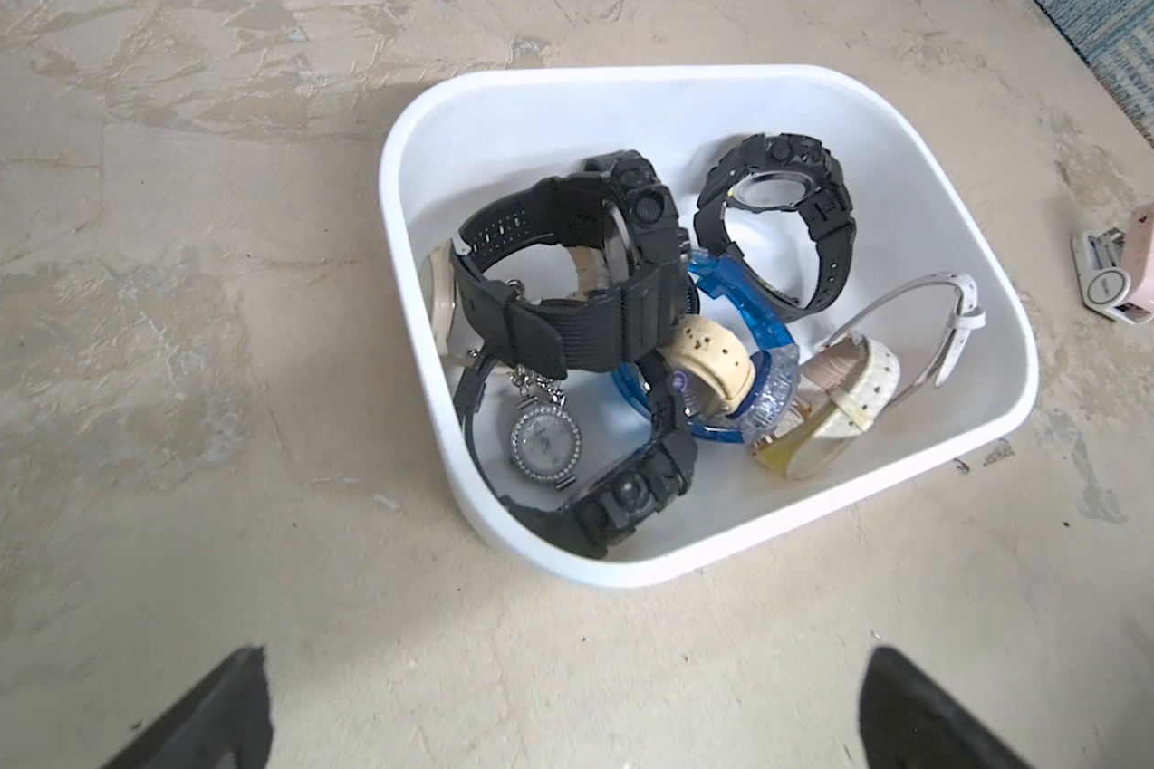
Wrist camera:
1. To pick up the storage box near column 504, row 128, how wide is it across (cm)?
16.4 cm.
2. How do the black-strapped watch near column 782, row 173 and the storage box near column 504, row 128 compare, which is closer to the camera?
The storage box.
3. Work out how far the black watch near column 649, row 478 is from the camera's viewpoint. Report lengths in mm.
179 mm.
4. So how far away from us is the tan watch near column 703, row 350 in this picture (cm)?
19.9 cm.
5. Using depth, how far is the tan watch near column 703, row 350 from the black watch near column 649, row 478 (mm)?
45 mm.
